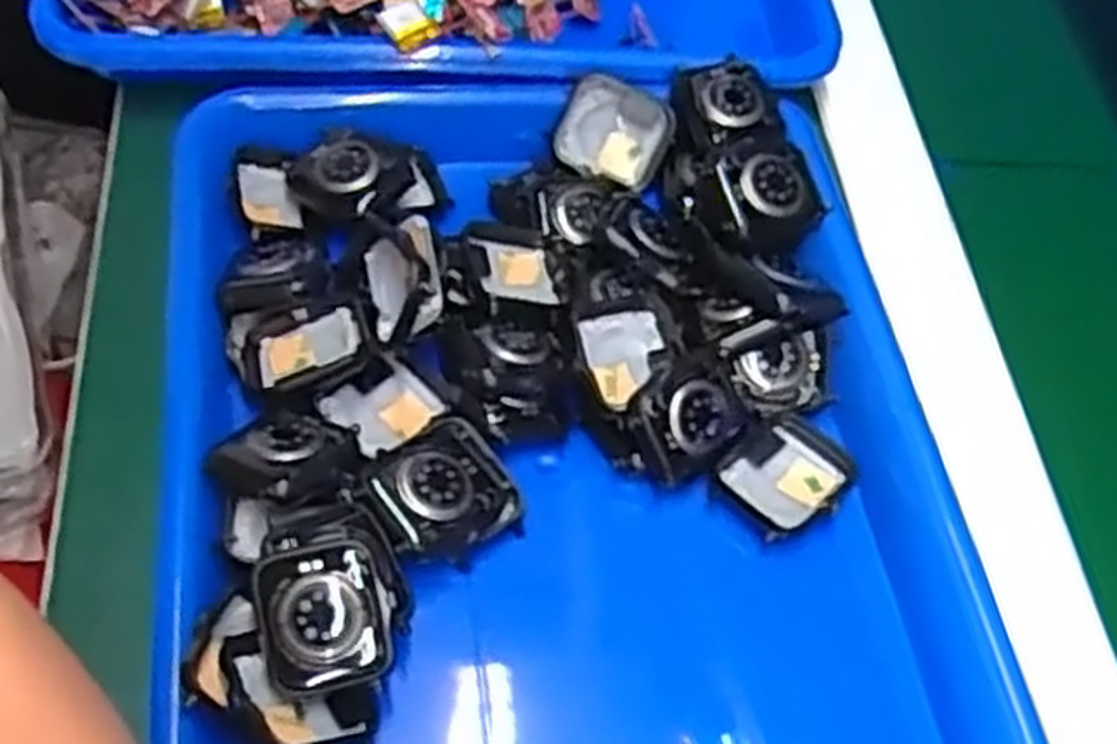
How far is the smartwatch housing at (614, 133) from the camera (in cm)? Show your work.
Opposite edges: (564, 107), (666, 154)
Actual size: about 4.5 cm
Apparent size = sqrt((666 - 564)^2 + (154 - 107)^2) = 112 px
Focal length: about 1200 px
Distance from the camera = focal length * actual size / apparent size = 1200 * 4.5 / 112 = 48.2 cm
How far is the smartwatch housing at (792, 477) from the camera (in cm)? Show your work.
Opposite edges: (825, 435), (746, 514)
Actual size: about 3.8 cm
Apparent size = sqrt((825 - 746)^2 + (514 - 435)^2) = 112 px
Distance from the camera = focal length * actual size / apparent size = 1200 * 3.8 / 112 = 40.7 cm
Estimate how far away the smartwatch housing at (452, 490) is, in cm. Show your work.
Opposite edges: (385, 531), (502, 463)
Actual size: about 4.3 cm
Apparent size = sqrt((502 - 385)^2 + (531 - 463)^2) = 135 px
Distance from the camera = focal length * actual size / apparent size = 1200 * 4.3 / 135 = 38.2 cm
